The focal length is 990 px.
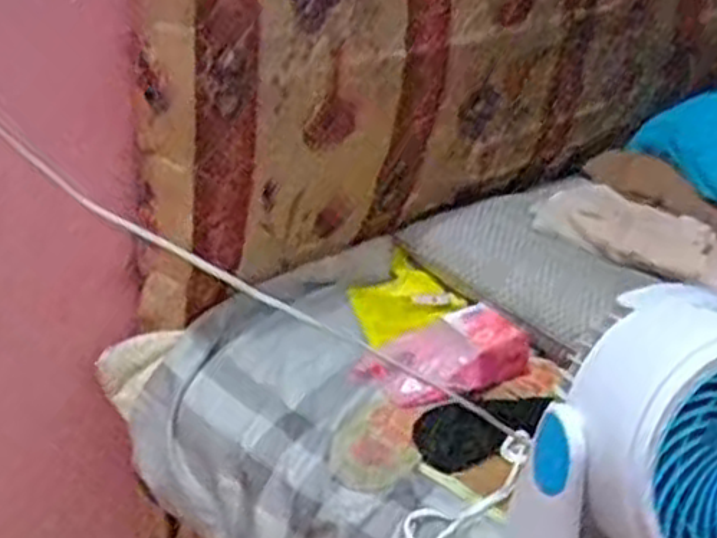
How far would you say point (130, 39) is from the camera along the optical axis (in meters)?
0.901

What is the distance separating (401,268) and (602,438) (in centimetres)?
52.1

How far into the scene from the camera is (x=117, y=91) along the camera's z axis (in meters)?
0.917

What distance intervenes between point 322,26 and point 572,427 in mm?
474

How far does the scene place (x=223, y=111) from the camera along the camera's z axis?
2.929ft

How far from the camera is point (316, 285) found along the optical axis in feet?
3.728

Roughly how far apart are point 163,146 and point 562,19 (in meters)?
0.559

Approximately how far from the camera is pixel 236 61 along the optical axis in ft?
2.859

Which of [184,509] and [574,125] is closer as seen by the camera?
[184,509]

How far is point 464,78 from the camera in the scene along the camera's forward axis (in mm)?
1199

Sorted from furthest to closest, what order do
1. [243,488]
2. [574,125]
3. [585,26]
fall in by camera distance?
[574,125] > [585,26] > [243,488]

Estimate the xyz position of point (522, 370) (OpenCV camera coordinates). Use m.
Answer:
(0.166, 0.103, 0.993)

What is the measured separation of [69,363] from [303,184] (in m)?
0.305

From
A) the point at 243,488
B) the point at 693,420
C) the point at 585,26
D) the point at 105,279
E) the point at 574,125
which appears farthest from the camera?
the point at 574,125

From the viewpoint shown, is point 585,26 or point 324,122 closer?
point 324,122

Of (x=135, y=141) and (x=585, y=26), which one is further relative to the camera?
(x=585, y=26)

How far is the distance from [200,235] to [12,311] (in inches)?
7.77

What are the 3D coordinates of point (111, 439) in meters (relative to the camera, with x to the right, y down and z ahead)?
(-0.269, 0.186, 1.088)

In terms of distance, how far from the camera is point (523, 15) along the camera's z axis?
1.152 m

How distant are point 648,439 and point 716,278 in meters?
0.492

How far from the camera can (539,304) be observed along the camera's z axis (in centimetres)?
106.7

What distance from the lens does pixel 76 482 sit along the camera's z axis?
110.0cm

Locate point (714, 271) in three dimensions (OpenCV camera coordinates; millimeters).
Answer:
(391, 2, 1071)
